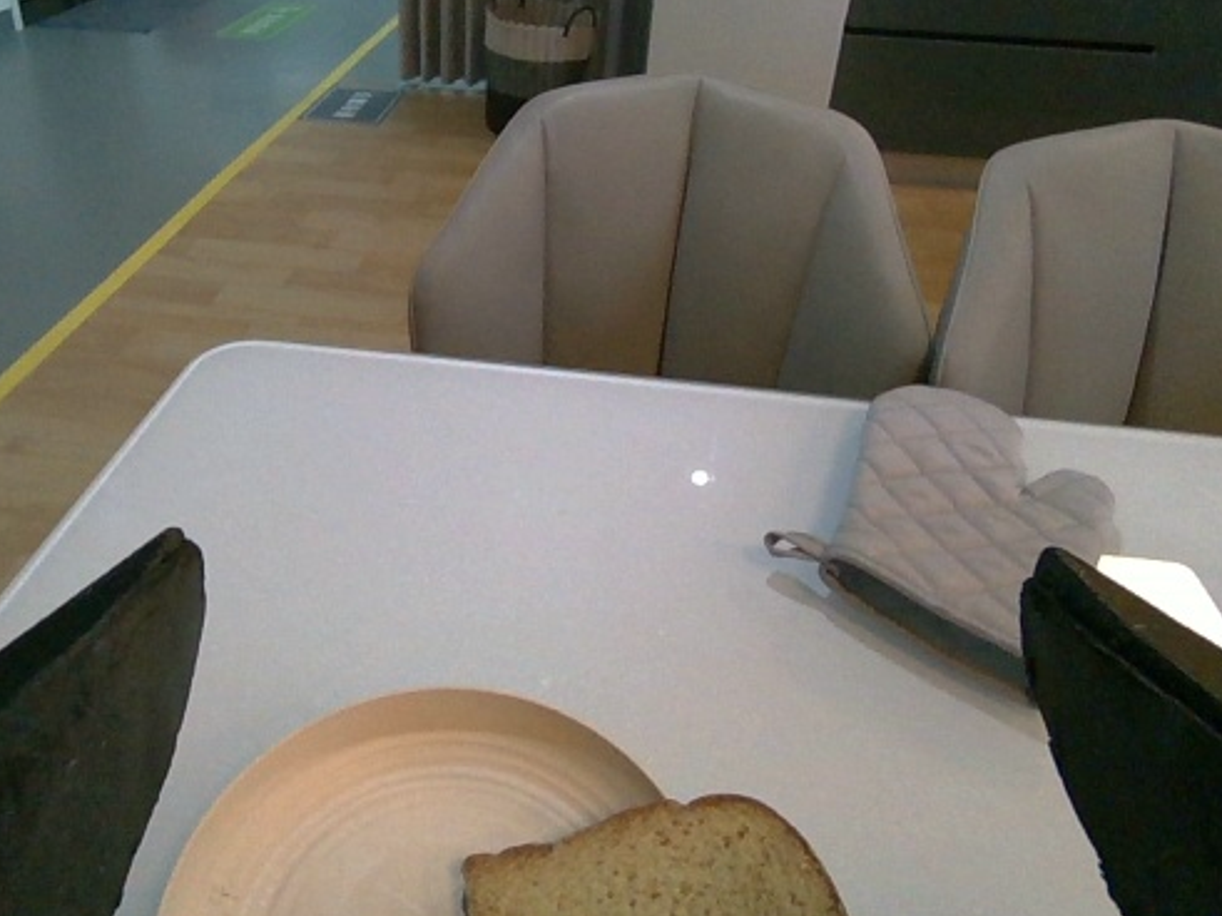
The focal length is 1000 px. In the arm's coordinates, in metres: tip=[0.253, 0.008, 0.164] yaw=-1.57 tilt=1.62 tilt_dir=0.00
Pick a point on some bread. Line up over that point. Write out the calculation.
Bread: pixel (665, 879)
Spot straight below the gripper: below the picture
Gap right in the picture ≈ 0.060 m
Gap up in the picture ≈ 0.172 m
Picture right, in the arm's axes = (cos(yaw), sin(yaw)) = (cos(-1.57), sin(-1.57)) = (0.001, -1.000)
Picture up, in the arm's axes = (-sin(yaw), cos(yaw)) = (1.000, 0.001)
Move = gap right × picture right + gap up × picture up = 0.060 × (0.001, -1.000) + 0.172 × (1.000, 0.001) = (0.172, -0.060) m
Target = tip + move = (0.253, 0.008) + (0.172, -0.060) = (0.425, -0.052) m
Distance to move = √(0.172² + (-0.060)²) = 0.182 m
Lined up to begin with (within 0.02 m)? 0.182 ≥ 0.02, so no
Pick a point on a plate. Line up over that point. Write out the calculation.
Plate: pixel (347, 810)
Spot straight below the gripper: below the picture
Gap right in the picture ≈ -0.076 m
Gap up in the picture ≈ 0.232 m
Picture right, in the arm's axes = (cos(yaw), sin(yaw)) = (cos(-1.57), sin(-1.57)) = (0.001, -1.000)
Picture up, in the arm's axes = (-sin(yaw), cos(yaw)) = (1.000, 0.001)
Move = gap right × picture right + gap up × picture up = -0.076 × (0.001, -1.000) + 0.232 × (1.000, 0.001) = (0.232, 0.076) m
Target = tip + move = (0.253, 0.008) + (0.232, 0.076) = (0.485, 0.084) m
Distance to move = √(0.232² + 0.076²) = 0.244 m
Lined up to begin with (within 0.02 m)? 0.244 ≥ 0.02, so no
